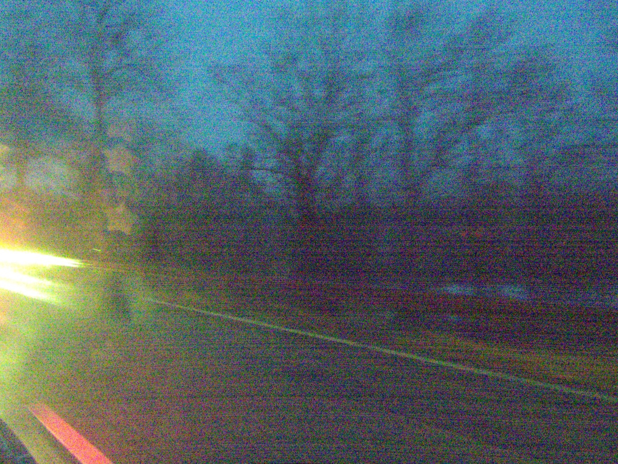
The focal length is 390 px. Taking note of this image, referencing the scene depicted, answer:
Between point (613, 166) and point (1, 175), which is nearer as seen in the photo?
point (613, 166)

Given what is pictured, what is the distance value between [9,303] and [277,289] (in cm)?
2884

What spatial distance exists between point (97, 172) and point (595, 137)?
32704mm

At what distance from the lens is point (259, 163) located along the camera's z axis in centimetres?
3478

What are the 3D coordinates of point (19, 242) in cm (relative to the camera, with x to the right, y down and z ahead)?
(-2370, 84, 3081)

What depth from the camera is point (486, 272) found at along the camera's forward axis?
37434 millimetres

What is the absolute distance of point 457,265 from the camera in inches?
1706

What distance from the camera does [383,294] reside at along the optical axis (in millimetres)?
43126

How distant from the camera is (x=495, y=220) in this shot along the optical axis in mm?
31300

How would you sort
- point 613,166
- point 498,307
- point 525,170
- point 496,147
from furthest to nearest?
point 496,147 > point 525,170 > point 498,307 > point 613,166

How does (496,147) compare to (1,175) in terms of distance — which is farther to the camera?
(1,175)

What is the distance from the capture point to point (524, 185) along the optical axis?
35856 millimetres

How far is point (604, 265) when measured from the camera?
2719cm

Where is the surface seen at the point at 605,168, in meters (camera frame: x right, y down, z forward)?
(19.77, -4.11, 26.32)

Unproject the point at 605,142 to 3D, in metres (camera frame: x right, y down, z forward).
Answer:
(20.15, -5.91, 26.78)

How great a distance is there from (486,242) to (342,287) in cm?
1365

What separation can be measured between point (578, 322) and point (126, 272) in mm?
30108

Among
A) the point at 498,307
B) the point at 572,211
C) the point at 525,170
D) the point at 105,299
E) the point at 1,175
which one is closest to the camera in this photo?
the point at 105,299

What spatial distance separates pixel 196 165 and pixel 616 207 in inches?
1829

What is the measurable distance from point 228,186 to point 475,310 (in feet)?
104

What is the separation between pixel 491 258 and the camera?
1213 inches

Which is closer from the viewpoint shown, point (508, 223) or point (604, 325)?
point (508, 223)

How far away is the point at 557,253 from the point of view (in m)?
30.1
